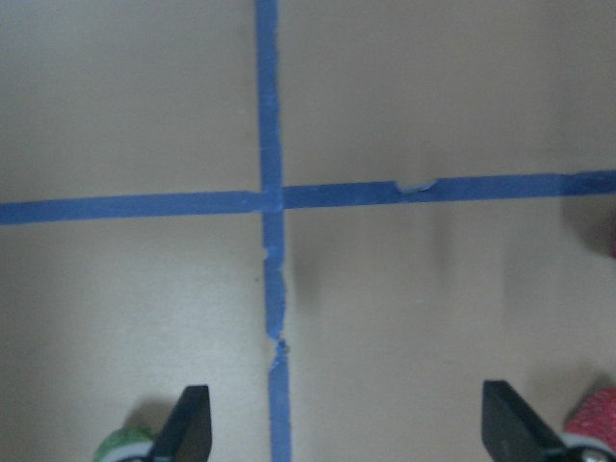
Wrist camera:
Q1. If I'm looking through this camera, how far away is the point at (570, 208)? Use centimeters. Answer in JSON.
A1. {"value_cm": 19.6}

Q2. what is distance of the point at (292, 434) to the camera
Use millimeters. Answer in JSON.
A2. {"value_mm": 205}

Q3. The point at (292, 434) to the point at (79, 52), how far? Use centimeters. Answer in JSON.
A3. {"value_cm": 19.3}

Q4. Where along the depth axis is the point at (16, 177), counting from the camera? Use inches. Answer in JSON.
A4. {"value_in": 7.7}

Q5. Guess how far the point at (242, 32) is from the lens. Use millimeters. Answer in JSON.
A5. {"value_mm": 190}

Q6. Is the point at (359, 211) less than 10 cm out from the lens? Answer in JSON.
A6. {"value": false}

